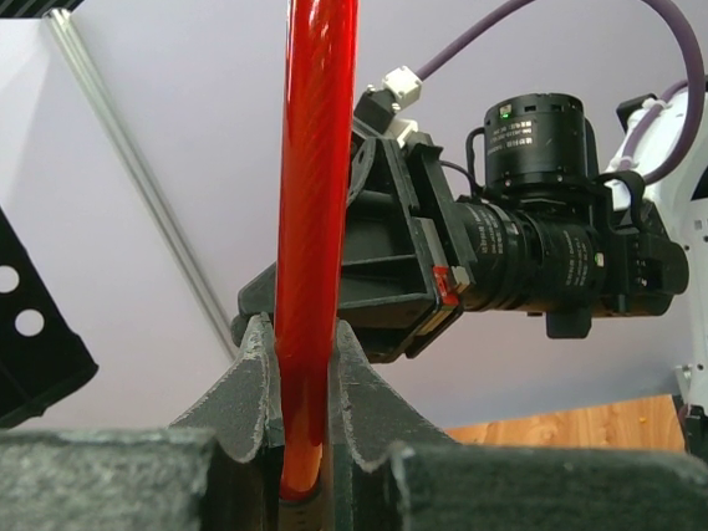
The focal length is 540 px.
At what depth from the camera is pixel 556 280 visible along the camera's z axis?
290mm

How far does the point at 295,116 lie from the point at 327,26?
1.6 centimetres

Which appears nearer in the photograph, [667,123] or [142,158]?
[667,123]

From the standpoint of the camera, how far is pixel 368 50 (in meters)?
0.777

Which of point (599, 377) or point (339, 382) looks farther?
point (599, 377)

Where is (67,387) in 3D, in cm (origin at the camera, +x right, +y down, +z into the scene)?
(-24.8, 10.6, 44.7)

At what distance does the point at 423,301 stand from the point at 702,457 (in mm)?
415

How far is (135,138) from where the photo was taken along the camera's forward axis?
97.8 cm

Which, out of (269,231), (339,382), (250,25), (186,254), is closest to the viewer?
(339,382)

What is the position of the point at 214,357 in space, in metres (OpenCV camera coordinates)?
(-0.274, 0.181, 1.039)

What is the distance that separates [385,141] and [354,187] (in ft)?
0.114

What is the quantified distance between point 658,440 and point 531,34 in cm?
54.0

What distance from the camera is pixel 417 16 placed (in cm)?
73.8

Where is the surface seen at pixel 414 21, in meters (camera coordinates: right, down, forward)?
(0.082, -0.333, 0.742)

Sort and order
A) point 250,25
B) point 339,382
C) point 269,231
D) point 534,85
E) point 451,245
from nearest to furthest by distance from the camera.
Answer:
1. point 339,382
2. point 451,245
3. point 534,85
4. point 250,25
5. point 269,231

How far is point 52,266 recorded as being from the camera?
0.802 m

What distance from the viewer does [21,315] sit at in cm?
43.9

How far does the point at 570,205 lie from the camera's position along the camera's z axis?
12.33 inches

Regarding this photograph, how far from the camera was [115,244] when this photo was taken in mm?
912

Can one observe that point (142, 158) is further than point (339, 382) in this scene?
Yes

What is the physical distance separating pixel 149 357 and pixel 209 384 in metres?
0.143

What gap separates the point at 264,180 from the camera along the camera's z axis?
919 mm

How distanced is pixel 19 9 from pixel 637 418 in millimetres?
3493
